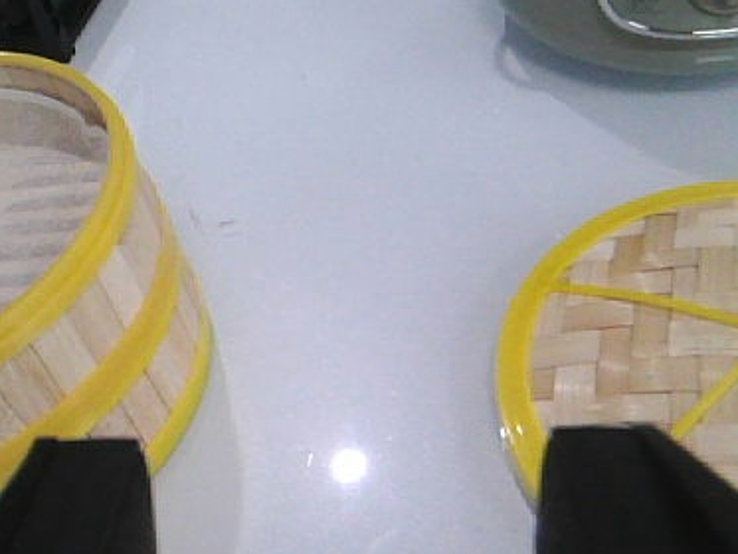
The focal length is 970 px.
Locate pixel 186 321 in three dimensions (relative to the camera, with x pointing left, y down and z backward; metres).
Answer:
(0.085, 0.021, -0.452)

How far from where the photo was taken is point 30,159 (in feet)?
1.513

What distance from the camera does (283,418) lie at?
451 mm

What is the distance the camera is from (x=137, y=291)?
401mm

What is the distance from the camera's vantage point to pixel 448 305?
0.481 m

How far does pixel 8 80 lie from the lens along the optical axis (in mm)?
466

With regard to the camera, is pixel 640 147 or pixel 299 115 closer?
pixel 640 147

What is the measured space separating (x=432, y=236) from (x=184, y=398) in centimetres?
15.5

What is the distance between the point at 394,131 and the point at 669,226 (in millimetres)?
180

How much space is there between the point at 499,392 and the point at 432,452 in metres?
0.039

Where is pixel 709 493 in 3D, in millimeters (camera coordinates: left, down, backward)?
(-30, 19, -91)

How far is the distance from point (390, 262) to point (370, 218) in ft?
0.115

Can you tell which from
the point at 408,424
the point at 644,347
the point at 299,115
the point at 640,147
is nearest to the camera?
the point at 644,347

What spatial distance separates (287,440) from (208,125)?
24.4 cm

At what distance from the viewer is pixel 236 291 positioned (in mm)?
509

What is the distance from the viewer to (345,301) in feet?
1.614

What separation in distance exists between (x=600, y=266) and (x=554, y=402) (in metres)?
0.075

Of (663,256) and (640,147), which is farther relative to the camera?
(640,147)

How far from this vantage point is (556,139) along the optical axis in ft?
1.795

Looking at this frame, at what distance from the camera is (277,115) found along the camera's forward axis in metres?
0.603

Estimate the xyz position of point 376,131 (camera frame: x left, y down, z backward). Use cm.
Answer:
(-0.5, -8.7, -57.7)

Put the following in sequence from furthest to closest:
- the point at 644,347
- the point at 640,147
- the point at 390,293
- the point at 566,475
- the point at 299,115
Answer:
the point at 299,115, the point at 640,147, the point at 390,293, the point at 644,347, the point at 566,475
